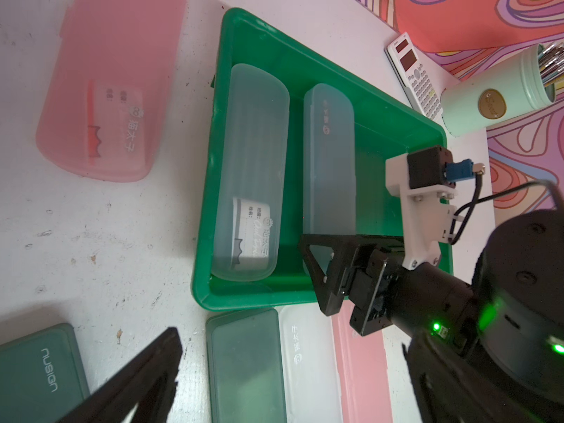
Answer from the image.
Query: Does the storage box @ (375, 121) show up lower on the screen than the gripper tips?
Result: No.
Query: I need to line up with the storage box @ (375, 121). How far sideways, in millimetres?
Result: It comes to 127mm to the right.
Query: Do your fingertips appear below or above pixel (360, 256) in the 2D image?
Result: In the 2D image, the fingertips are below pixel (360, 256).
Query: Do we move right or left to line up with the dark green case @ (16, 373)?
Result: Hmm, left.
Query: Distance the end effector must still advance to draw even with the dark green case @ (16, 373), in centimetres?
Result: 2.6cm in the pointing direction.
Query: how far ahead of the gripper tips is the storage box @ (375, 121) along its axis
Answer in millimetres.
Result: The storage box @ (375, 121): 318mm.
